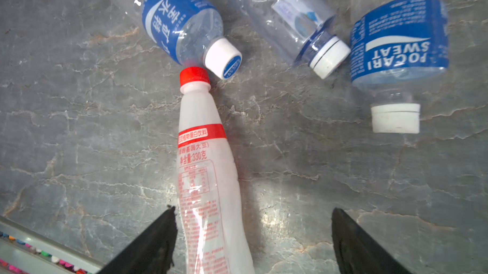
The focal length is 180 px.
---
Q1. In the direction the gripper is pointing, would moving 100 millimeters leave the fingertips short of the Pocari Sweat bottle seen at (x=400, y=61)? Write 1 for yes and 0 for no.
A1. 0

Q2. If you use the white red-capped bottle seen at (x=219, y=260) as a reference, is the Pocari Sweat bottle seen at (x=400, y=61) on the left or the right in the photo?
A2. Right.

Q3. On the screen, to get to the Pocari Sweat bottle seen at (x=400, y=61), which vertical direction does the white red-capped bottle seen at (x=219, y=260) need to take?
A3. Up.

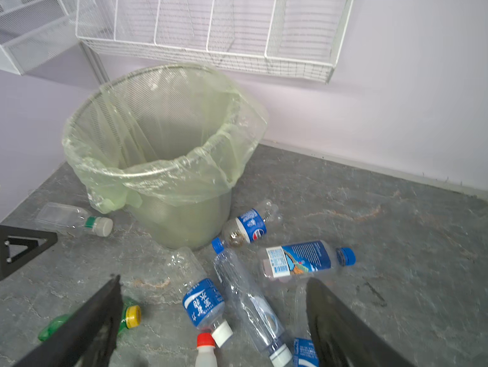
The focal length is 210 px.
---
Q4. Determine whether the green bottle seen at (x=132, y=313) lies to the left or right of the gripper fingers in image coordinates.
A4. Left.

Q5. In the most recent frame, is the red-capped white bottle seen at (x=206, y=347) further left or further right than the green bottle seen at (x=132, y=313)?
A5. Right.

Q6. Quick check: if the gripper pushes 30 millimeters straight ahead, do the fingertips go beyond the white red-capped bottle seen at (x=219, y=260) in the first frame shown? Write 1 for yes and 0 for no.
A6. 1

